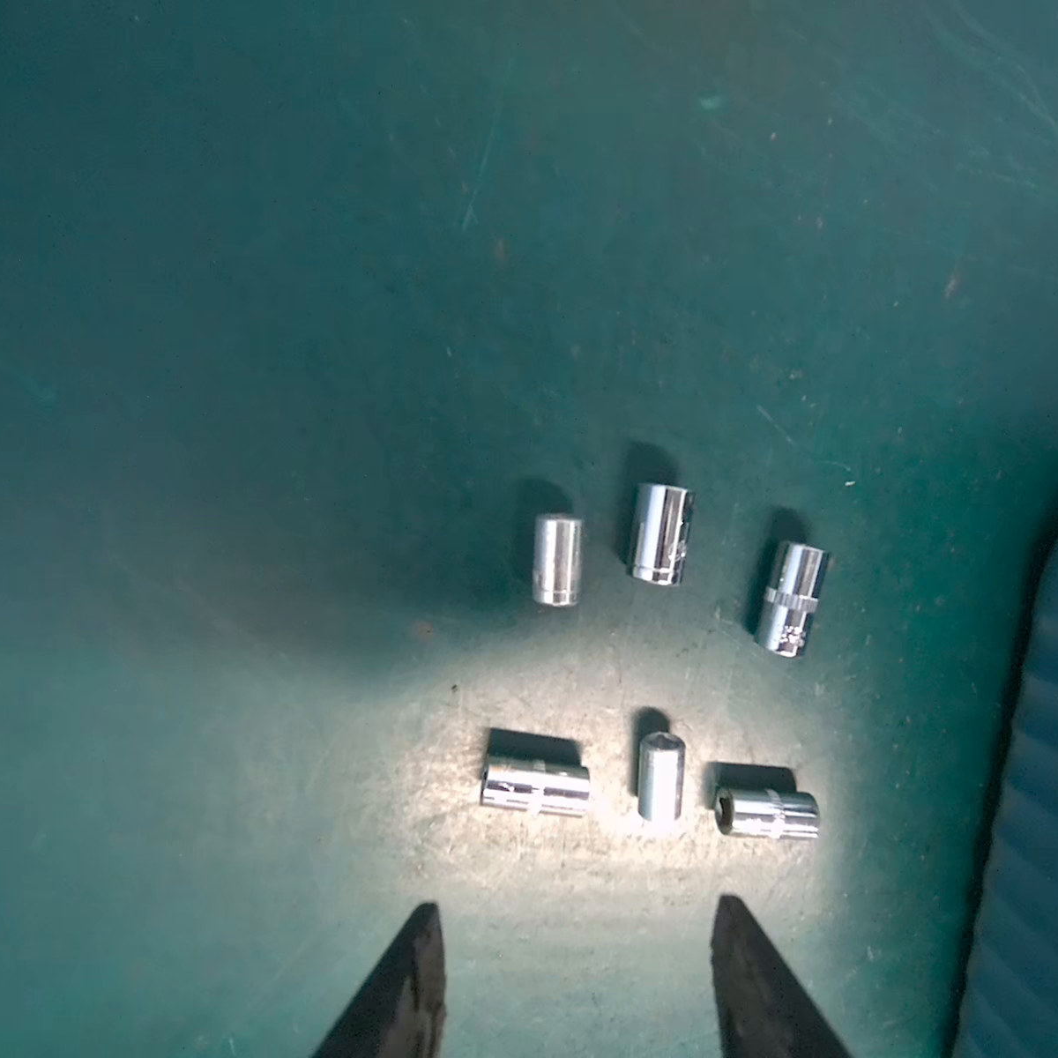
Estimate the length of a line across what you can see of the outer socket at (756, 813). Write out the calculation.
True size ~ 2.7 cm
Edge pixels: (715, 811), (818, 817)
Size in pixels = sqrt((818 - 715)**2 + (817 - 811)**2) = 103 px
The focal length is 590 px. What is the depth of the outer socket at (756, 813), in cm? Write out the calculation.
Distance = focal length * true size / size in pixels = 590 * 2.7 / 103 = 15.5 cm
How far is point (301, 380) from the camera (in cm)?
12.3
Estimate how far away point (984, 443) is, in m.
0.151
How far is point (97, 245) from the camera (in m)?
0.113
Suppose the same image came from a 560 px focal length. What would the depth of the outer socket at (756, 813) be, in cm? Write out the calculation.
Distance = focal length * true size / size in pixels = 560 * 2.7 / 103 = 14.7 cm
